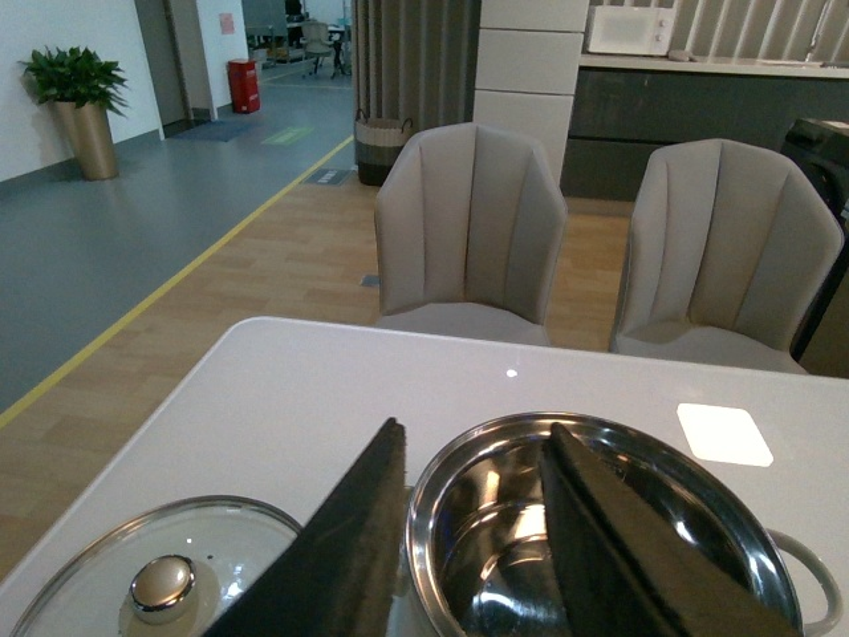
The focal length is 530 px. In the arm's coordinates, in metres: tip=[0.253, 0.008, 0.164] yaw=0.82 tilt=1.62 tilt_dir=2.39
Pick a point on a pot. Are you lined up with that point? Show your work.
Pot: pixel (479, 573)
Spot straight below the gripper: below the picture
Offset right in the picture ≈ 0.045 m
Offset up in the picture ≈ 0.201 m
Picture right, in the arm's axes = (cos(yaw), sin(yaw)) = (cos(0.82), sin(0.82)) = (0.682, 0.731)
Picture up, in the arm's axes = (-sin(yaw), cos(yaw)) = (-0.731, 0.682)
Move = offset right × picture right + offset up × picture up = 0.045 × (0.682, 0.731) + 0.201 × (-0.731, 0.682) = (-0.116, 0.170) m
New position = tip + move = (0.253, 0.008) + (-0.116, 0.170) = (0.137, 0.178) m
Length of the move = √((-0.116)² + 0.170²) = 0.206 m
Lined up (within 0.02 m)? 0.206 ≥ 0.02, so no
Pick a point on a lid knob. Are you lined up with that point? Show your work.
Lid knob: pixel (161, 587)
Spot straight below the gripper: below the picture
Offset right in the picture ≈ -0.184 m
Offset up in the picture ≈ 0.163 m
Picture right, in the arm's axes = (cos(yaw), sin(yaw)) = (cos(0.82), sin(0.82)) = (0.682, 0.731)
Picture up, in the arm's axes = (-sin(yaw), cos(yaw)) = (-0.731, 0.682)
Move = offset right × picture right + offset up × picture up = -0.184 × (0.682, 0.731) + 0.163 × (-0.731, 0.682) = (-0.245, -0.023) m
New position = tip + move = (0.253, 0.008) + (-0.245, -0.023) = (0.008, -0.015) m
Length of the move = √((-0.245)² + (-0.023)²) = 0.246 m
Lined up (within 0.02 m)? 0.246 ≥ 0.02, so no
